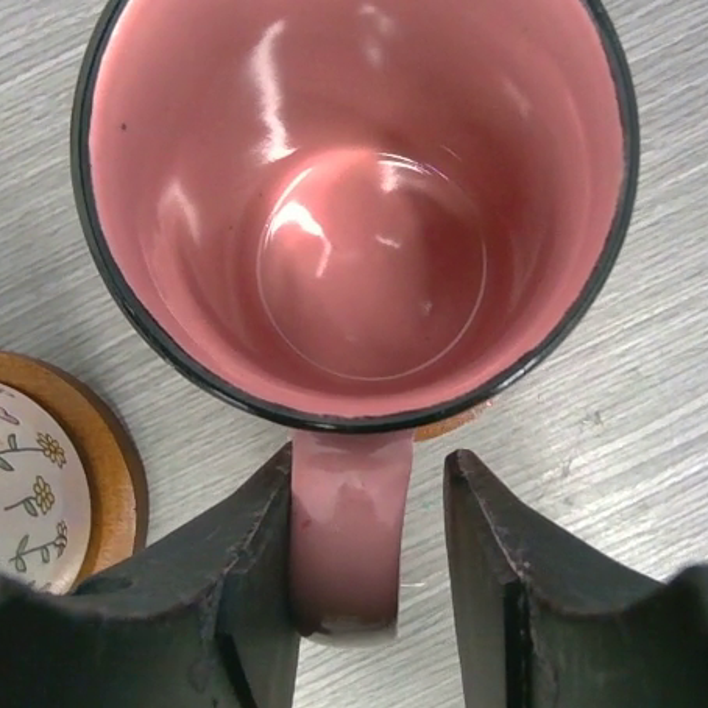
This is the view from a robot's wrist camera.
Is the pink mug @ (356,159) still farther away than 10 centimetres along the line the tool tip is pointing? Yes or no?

No.

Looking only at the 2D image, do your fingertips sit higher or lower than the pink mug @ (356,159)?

Lower.

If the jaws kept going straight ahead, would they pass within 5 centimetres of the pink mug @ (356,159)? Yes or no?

Yes.

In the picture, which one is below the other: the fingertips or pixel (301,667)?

Pixel (301,667).

